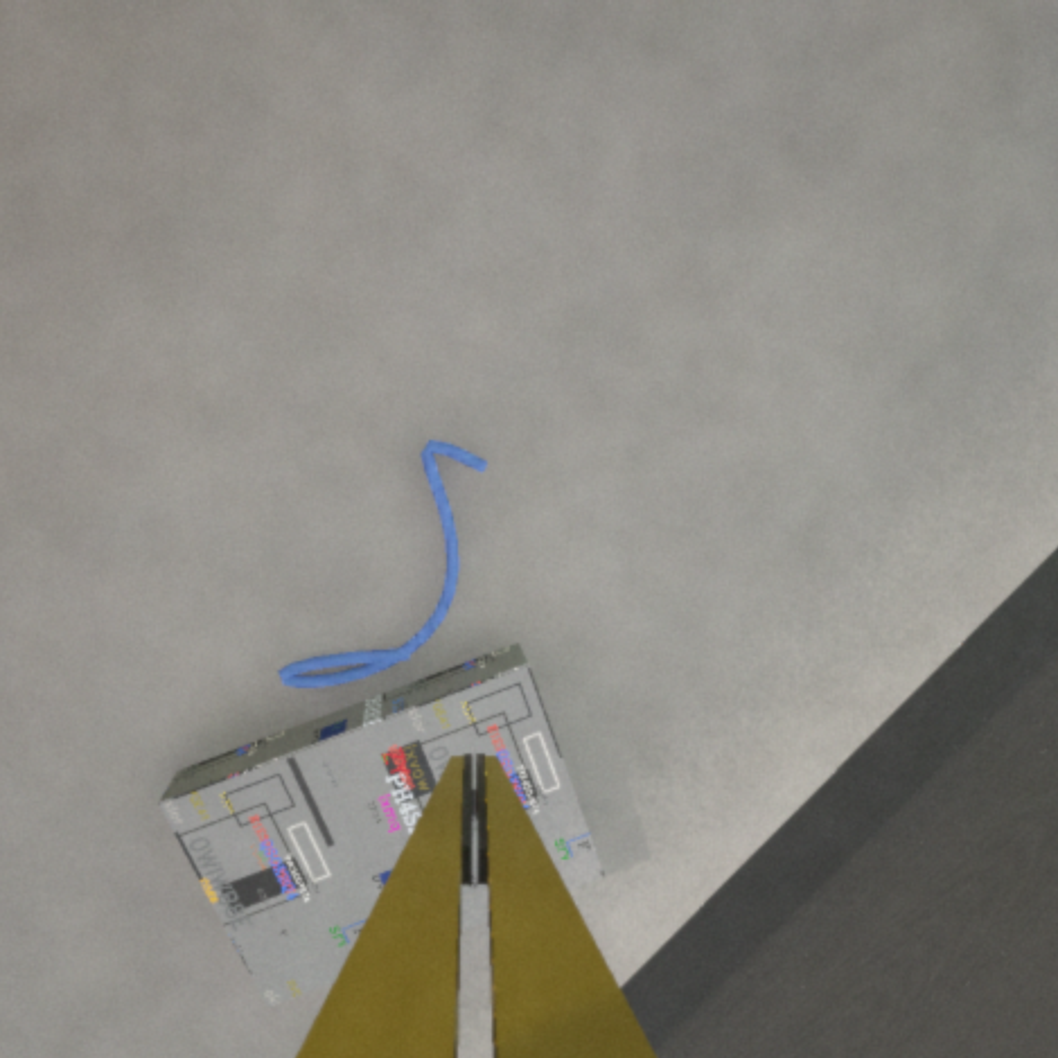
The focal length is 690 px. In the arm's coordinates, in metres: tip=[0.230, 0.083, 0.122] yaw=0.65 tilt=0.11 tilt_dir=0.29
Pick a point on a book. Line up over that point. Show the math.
Book: pixel (353, 808)
Spot straight below the gripper: (431, 557)
Error right in the picture ≈ -0.046 m
Error up in the picture ≈ -0.126 m
Picture right, in the arm's axes = (cos(yaw), sin(yaw)) = (cos(0.65), sin(0.65)) = (0.796, 0.605)
Picture up, in the arm's axes = (-sin(yaw), cos(yaw)) = (-0.605, 0.796)
Move = error right × picture right + error up × picture up = -0.046 × (0.796, 0.605) + (-0.126) × (-0.605, 0.796) = (0.040, -0.128) m
Target = tip + move = (0.230, 0.083) + (0.040, -0.128) = (0.270, -0.045) m
Distance to move = √(0.040² + (-0.128)²) = 0.134 m
Lined up before the move (within 0.02 m)? 0.134 ≥ 0.02, so no
